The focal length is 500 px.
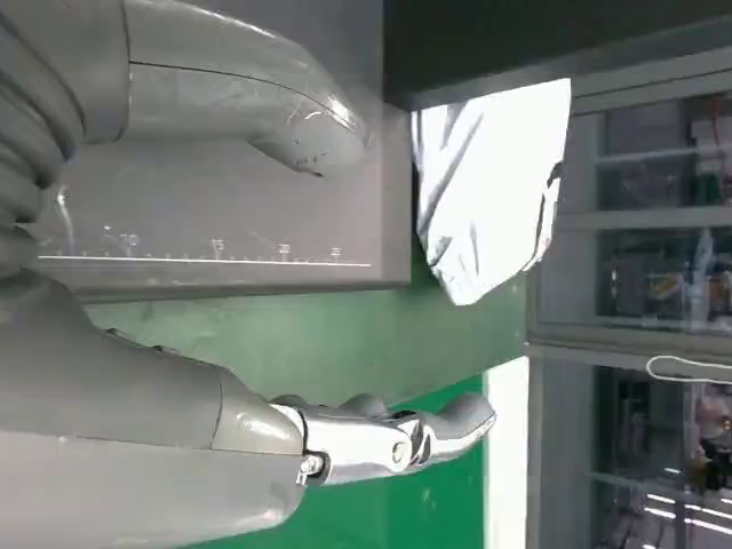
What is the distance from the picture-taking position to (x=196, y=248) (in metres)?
0.264

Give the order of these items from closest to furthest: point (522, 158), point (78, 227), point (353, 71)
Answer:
point (78, 227)
point (353, 71)
point (522, 158)

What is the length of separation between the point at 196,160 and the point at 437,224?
24.8cm

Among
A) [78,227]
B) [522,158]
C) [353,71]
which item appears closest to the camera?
[78,227]

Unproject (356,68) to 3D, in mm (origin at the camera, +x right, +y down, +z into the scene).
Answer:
(-7, -152, 363)

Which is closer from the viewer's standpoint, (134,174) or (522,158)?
(134,174)

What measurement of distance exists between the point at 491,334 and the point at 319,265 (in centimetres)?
37.2

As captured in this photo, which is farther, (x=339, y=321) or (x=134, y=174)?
(x=339, y=321)

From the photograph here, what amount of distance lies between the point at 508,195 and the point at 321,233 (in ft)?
0.759

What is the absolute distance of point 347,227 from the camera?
14.07 inches

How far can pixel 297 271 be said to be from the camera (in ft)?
1.058

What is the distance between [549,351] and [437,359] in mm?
1948

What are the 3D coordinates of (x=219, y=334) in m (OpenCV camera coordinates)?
(-0.094, 0.038, 0.316)

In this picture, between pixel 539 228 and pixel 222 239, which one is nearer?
pixel 222 239

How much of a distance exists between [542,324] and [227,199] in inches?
92.63

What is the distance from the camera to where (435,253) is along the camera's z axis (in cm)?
46.7

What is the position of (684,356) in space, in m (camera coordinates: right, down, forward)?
(1.287, 0.330, 1.975)

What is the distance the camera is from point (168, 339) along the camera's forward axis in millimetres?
289

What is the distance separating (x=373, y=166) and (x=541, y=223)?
27.9 centimetres

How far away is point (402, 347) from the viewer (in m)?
0.480

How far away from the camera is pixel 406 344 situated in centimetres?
48.4

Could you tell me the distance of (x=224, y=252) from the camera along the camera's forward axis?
27.8 cm

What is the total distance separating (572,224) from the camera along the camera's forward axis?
228.0 cm
